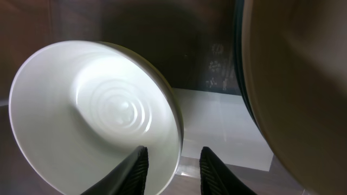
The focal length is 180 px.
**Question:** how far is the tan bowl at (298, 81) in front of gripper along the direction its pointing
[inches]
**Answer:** 2.4 inches

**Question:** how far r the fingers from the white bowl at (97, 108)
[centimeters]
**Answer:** 10.4 centimeters

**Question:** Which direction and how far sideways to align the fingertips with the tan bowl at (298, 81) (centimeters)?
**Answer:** right: 10.1 centimeters

